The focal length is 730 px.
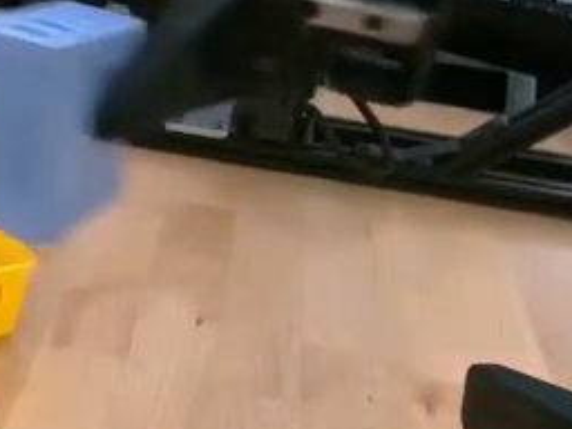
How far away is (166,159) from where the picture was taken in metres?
0.557

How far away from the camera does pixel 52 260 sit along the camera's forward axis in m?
0.429

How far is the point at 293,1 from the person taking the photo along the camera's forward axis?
0.716ft

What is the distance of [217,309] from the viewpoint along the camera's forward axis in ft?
1.384

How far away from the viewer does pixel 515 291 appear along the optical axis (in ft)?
1.628

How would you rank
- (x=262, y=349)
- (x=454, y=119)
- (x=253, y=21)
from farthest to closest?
(x=454, y=119), (x=262, y=349), (x=253, y=21)

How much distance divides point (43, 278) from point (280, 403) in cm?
15.8

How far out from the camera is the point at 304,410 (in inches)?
14.58

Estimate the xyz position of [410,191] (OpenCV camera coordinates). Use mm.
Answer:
(91, -17, 579)

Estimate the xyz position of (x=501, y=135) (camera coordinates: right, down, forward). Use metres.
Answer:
(0.152, -0.056, 0.565)

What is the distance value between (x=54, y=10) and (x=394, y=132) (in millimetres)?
443

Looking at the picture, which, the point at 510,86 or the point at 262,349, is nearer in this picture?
the point at 262,349

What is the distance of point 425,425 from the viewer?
0.380 m

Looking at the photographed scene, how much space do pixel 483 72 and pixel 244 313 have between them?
47.1cm

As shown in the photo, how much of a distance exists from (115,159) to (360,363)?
9.69 inches

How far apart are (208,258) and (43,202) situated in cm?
28.5

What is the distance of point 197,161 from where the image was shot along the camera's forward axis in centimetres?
56.3

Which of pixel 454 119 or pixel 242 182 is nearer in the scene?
pixel 242 182

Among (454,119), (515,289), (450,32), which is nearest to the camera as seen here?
(515,289)

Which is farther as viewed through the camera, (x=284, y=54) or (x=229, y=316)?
(x=229, y=316)

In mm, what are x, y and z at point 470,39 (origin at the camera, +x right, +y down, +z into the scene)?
(173, -168, 756)

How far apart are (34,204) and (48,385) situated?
0.197m

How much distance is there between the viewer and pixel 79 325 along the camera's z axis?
1.269 ft
